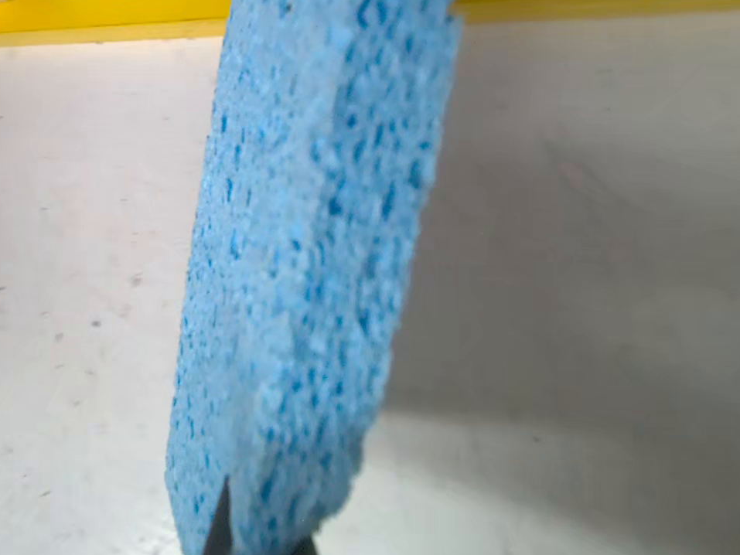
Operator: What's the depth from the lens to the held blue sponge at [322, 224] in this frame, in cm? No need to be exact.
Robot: 7 cm from the camera.
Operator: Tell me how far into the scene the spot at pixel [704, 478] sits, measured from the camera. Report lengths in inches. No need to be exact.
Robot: It's 6 in away.
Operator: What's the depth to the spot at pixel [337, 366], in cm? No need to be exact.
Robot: Roughly 7 cm.
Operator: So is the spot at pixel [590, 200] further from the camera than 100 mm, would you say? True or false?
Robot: true
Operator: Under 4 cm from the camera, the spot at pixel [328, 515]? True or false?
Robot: false
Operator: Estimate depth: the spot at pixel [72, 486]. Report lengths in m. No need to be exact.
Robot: I'd say 0.19 m.
